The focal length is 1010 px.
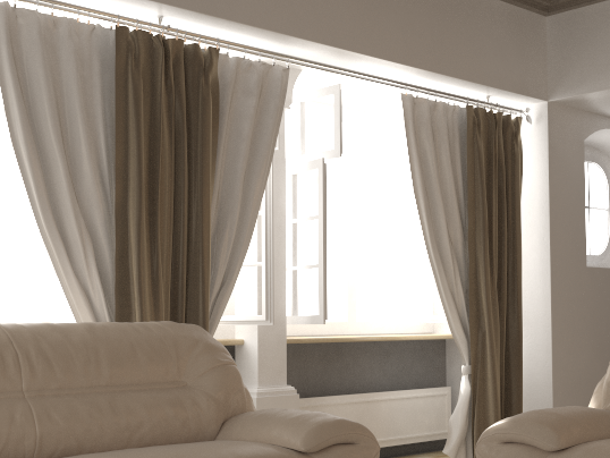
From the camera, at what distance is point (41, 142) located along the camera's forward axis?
436cm

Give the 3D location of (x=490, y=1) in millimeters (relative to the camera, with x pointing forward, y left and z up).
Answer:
(6104, -1127, 1379)

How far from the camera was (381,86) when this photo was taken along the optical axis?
607 cm

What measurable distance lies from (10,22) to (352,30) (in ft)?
5.86

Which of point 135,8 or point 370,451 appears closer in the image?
point 370,451

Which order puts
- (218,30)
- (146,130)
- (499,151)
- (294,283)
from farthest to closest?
(499,151), (294,283), (218,30), (146,130)

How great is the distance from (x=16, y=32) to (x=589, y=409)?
9.08 feet

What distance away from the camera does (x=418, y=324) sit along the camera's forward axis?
695 cm

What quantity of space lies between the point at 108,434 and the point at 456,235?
10.2 ft

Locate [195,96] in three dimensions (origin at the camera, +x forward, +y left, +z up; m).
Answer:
(4.77, 0.50, 0.61)

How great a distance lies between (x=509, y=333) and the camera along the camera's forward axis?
6180 mm

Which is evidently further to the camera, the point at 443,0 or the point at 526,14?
the point at 526,14

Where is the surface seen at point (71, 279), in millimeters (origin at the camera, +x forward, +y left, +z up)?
(4358, 984, -217)

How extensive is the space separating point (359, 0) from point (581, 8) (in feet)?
5.63

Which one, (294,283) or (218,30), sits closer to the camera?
(218,30)

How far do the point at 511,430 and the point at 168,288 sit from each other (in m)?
1.85

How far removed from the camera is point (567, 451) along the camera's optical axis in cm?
328

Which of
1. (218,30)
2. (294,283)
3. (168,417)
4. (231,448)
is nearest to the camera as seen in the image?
(231,448)

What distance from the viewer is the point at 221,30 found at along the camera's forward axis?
16.2 feet

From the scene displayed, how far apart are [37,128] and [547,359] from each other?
139 inches

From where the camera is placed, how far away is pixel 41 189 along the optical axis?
14.1 feet

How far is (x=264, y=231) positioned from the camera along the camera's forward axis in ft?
17.4

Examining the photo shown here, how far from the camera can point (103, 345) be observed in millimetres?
3629
